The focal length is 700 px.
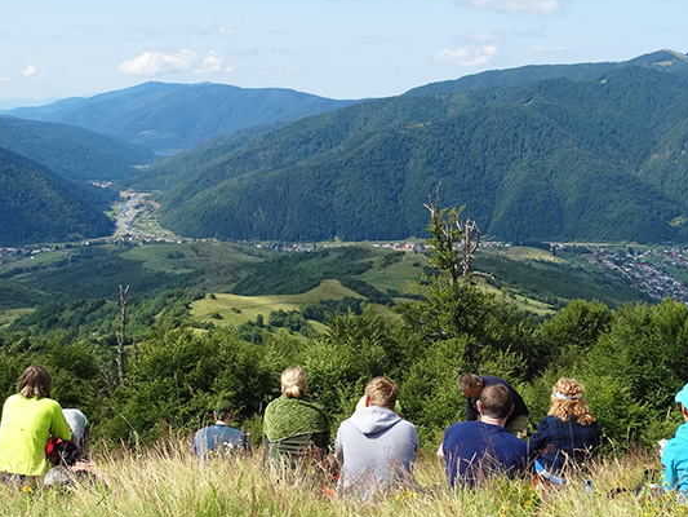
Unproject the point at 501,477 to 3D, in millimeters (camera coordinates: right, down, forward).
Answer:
(1249, 1737, 5658)

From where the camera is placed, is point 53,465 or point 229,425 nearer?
point 53,465

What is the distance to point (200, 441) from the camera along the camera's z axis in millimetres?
7606

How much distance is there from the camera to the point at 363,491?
5.98 metres

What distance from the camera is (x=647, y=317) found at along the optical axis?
18.5 meters

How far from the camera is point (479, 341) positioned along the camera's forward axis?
29.4 metres

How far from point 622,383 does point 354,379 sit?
677 cm

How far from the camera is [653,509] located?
178 inches

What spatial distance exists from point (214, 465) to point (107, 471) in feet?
3.68

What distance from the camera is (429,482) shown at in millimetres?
6321

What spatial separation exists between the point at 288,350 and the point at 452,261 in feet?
41.3

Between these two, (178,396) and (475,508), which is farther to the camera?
(178,396)

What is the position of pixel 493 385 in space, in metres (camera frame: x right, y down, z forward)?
(1.35, 1.15, 6.41)

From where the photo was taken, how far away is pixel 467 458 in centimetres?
621

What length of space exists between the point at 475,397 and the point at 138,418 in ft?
36.2

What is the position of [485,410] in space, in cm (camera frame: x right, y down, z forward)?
(128, 137, 643)

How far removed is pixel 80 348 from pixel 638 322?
21.2m

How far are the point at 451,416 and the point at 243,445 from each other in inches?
347

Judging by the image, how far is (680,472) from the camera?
5.77 m

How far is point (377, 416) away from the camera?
6.41 metres

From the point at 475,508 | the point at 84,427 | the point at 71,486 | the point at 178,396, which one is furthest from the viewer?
the point at 178,396

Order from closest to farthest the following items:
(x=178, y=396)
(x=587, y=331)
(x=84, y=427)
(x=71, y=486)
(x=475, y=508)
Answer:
(x=475, y=508) < (x=71, y=486) < (x=84, y=427) < (x=178, y=396) < (x=587, y=331)

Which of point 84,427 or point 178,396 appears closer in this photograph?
point 84,427
